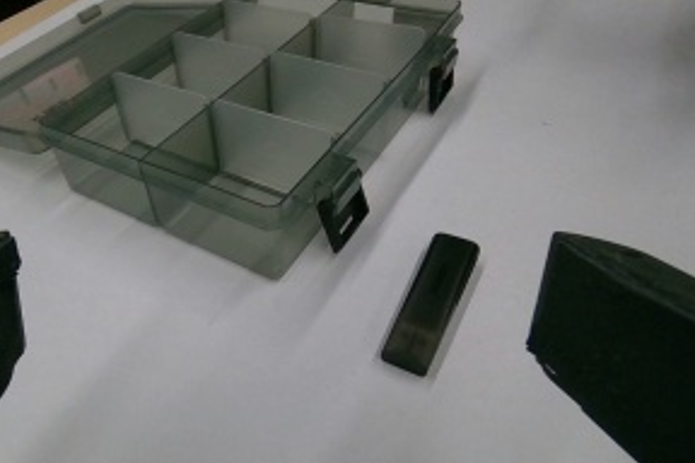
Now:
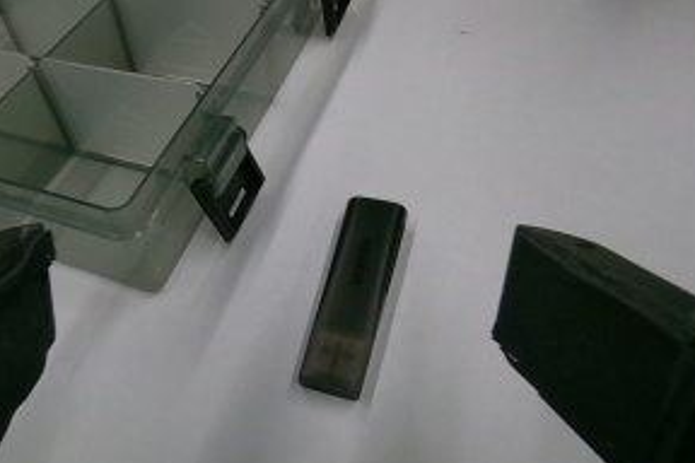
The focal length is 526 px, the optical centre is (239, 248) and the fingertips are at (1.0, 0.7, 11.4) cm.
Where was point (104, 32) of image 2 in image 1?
[257, 87]
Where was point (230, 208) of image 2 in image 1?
[341, 228]
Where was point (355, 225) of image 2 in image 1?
[437, 253]
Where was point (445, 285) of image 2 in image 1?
[504, 309]
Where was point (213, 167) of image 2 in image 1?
[337, 192]
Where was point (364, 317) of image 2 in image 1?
[437, 318]
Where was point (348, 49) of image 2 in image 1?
[445, 124]
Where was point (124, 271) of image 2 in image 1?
[254, 259]
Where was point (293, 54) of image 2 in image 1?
[399, 122]
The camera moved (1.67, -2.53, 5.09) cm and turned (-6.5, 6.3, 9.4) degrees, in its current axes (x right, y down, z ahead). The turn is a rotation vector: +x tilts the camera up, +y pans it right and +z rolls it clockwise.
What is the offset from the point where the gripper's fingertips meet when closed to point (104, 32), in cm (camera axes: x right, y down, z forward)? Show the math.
Same point in image 1: (257, 87)
Lens distortion: small
Corrected for the turn = (257, 87) rotated by (6.5, -6.3, -9.4) degrees = (166, 22)
Disparity in x = 166 - 104 = 62 px
Pixels from centre = 166 - 239 = -73 px
Depth = (focal length * move right - pixels from centre * move ahead) / disparity = (526 * 1.67 - (-73) * 5.09) / 62 = (878.42 - (-371.57)) / 62 = 1249.99 / 62 = 20.2 cm
Right of the camera = (x - centre x) * depth / focal length = (104 - 239) * 20.2 / 526 = -5.2 cm
Down from the camera = (y - centre y) * depth / focal length = (32 - 248) * 20.2 / 526 = -8.3 cm
Offset = (right, down, depth) - fingertips = (-5.2, -8.3, 20.2) - (1.0, 0.7, 11.4) = (-6.2, -9.0, 8.8) cm
Would the fingertips close on that exact spot? no
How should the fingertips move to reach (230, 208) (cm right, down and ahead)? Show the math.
Same point in image 1: (341, 228)
Lens distortion: small
Corrected for the turn = (341, 228) rotated by (6.5, -6.3, -9.4) degrees = (274, 157)
Disparity in y = 157 - 208 = -51 px
Pixels from centre = 157 - 248 = -91 px
Depth = (focal length * move down - pixels from centre * move ahead) / disparity = (526 * (-2.53) - (-91) * 5.09) / (-51) = (-1330.78 - (-463.19)) / (-51) = -867.59 / (-51) = 17.0 cm
Right of the camera = (x - centre x) * depth / focal length = (230 - 239) * 17.0 / 526 = -0.3 cm
Down from the camera = (y - centre y) * depth / focal length = (208 - 248) * 17.0 / 526 = -1.3 cm
Offset = (right, down, depth) - fingertips = (-0.3, -1.3, 17.0) - (1.0, 0.7, 11.4) = (-1.3, -2.0, 5.6) cm
Would the fingertips close on that exact spot? no
